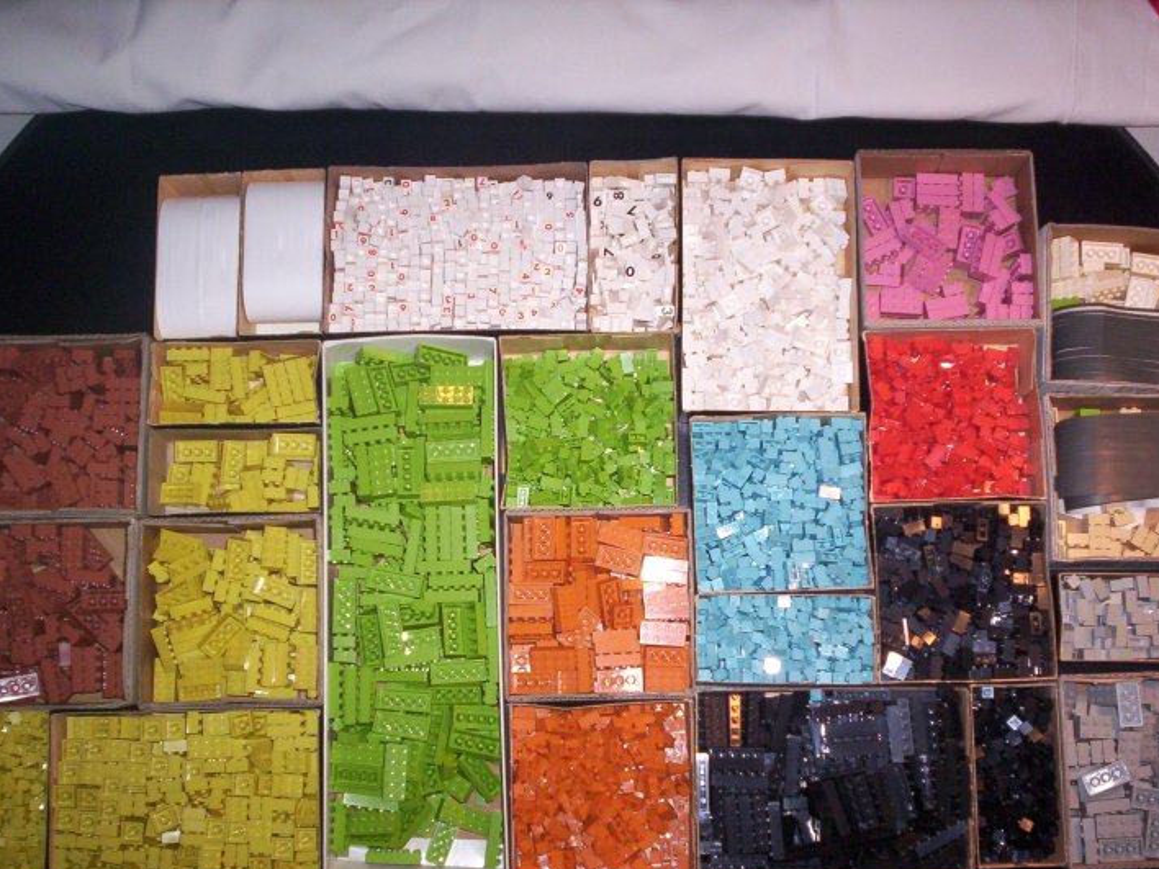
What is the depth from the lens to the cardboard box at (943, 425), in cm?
65.6
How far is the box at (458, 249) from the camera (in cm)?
66.4
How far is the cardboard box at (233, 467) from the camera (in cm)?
65.0
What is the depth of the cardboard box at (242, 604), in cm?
64.1
